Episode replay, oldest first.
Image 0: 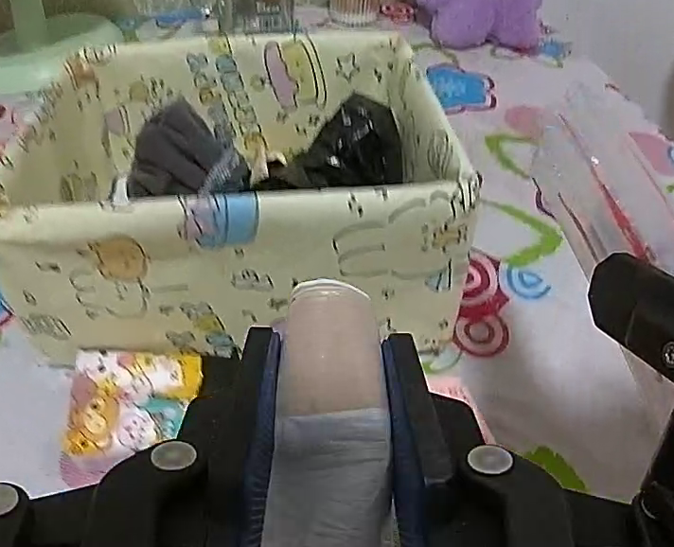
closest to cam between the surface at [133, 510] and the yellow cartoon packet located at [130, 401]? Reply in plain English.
The surface at [133, 510].
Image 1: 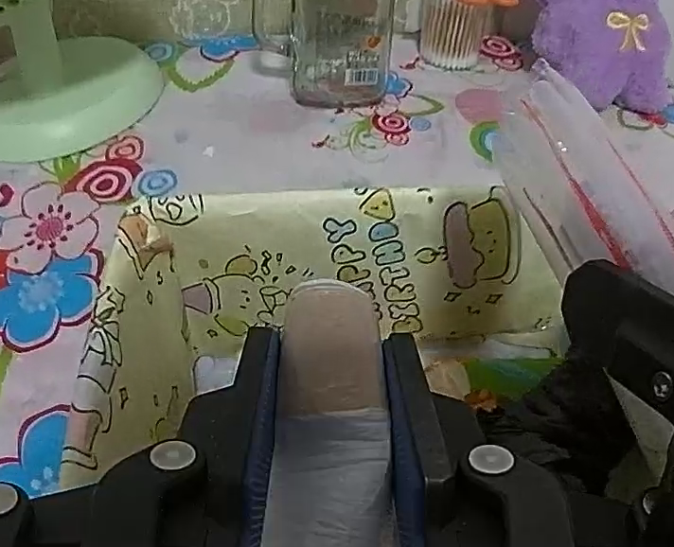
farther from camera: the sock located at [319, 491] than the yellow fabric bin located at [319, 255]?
No.
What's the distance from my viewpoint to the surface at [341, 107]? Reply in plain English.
I'd estimate 42.3 centimetres.
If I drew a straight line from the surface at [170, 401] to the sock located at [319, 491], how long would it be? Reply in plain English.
My estimate is 12.4 centimetres.
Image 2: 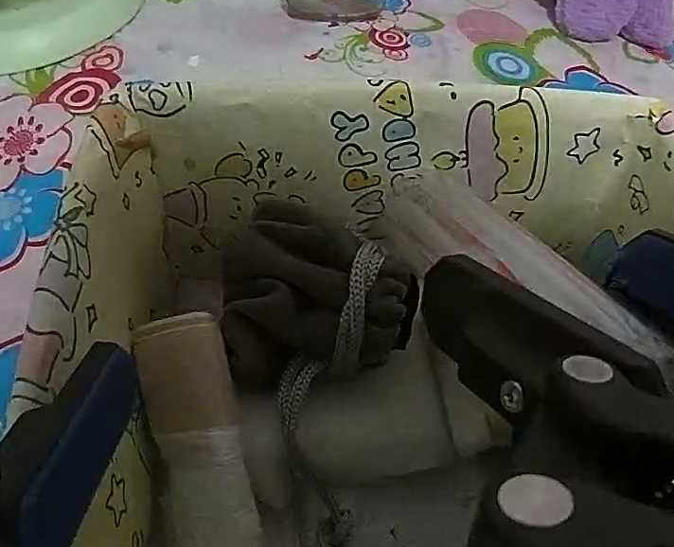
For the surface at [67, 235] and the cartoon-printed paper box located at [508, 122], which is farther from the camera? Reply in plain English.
The cartoon-printed paper box located at [508, 122] is deeper.
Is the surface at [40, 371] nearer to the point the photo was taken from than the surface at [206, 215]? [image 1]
No.
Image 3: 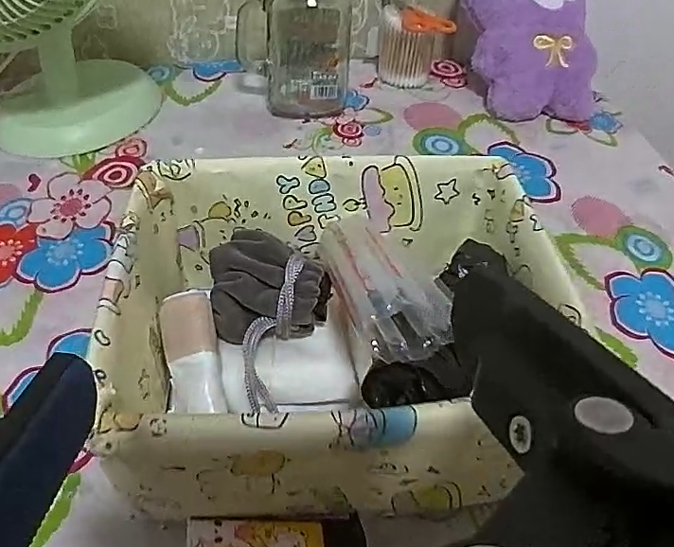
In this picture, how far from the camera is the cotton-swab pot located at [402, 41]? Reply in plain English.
Looks like 53.7 centimetres.
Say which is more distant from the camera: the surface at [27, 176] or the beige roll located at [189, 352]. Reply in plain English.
My answer is the surface at [27, 176].
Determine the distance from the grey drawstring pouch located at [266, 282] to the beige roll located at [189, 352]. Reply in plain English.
Looks like 5.1 centimetres.
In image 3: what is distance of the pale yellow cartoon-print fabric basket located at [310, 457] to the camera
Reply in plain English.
Maybe 19.7 centimetres.
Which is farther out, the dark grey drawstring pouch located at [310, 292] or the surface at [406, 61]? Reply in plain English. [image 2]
The surface at [406, 61] sits farther back.
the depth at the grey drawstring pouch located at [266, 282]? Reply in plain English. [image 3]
28.0 centimetres.
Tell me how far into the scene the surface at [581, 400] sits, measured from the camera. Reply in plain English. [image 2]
About 6.8 centimetres.
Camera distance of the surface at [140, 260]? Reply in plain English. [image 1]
18.8 centimetres.
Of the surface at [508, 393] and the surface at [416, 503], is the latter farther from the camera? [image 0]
No.
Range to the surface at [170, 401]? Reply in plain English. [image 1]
20.7 centimetres, roughly.
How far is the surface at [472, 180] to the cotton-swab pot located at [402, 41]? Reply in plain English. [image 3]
About 29.1 centimetres.
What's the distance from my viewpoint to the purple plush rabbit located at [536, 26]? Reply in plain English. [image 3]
The camera is 49.6 centimetres from the purple plush rabbit located at [536, 26].
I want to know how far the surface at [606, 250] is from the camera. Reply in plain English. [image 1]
That's 11.7 centimetres.
